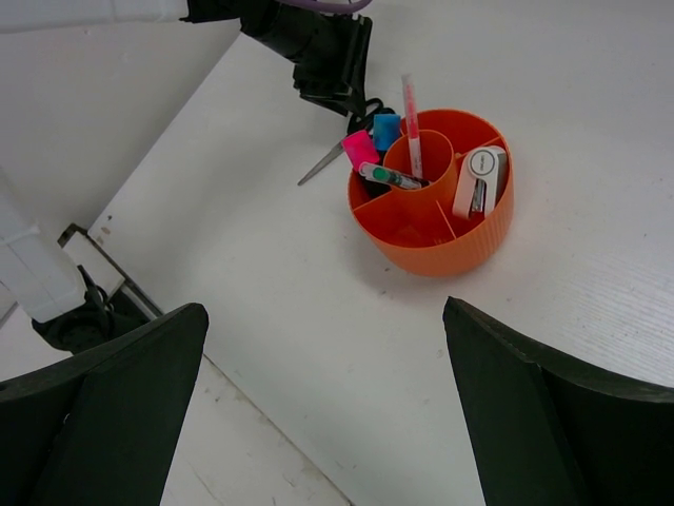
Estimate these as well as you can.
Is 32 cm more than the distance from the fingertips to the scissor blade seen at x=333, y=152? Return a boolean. False
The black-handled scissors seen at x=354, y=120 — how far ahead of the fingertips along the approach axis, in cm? It's 40.5 cm.
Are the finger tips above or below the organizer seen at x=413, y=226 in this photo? In the photo, the finger tips are below the organizer seen at x=413, y=226.
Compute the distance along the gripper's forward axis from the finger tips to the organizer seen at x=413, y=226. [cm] Approx. 20.6 cm.
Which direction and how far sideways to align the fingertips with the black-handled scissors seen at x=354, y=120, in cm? Looks like 2.7 cm right.
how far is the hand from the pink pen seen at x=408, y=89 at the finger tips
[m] The gap is 0.257 m.
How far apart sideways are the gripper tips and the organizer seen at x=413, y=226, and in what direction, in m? Approximately 0.080 m right.
